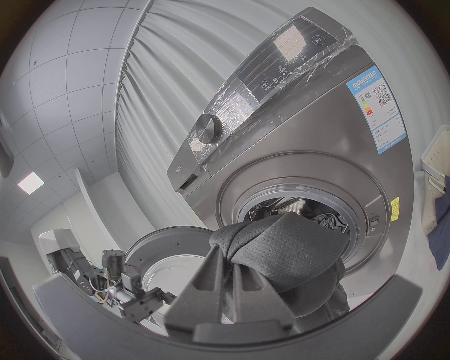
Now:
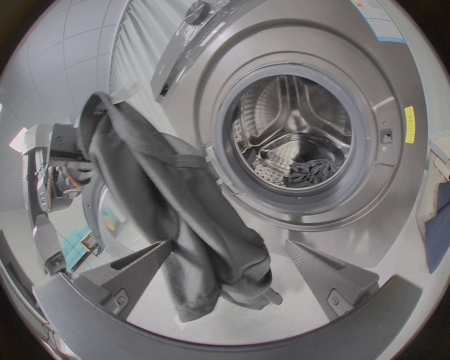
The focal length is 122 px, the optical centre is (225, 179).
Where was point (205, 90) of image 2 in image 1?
[225, 196]
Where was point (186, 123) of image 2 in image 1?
[208, 214]
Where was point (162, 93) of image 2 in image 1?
[182, 187]
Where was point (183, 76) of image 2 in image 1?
[203, 183]
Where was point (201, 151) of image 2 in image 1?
hidden
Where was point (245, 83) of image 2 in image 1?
[261, 201]
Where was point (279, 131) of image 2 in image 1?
hidden
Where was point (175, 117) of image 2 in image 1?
[197, 207]
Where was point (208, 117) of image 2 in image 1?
[229, 213]
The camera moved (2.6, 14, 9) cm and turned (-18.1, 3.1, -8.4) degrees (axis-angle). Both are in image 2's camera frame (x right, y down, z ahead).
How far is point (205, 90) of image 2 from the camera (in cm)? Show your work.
Same point in image 1: (225, 196)
Lens distortion: too large to triangulate
Estimated depth ≈ 23.5 cm
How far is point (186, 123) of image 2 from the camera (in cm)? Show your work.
Same point in image 1: (208, 214)
Lens distortion: too large to triangulate
Estimated depth ≈ 32.6 cm
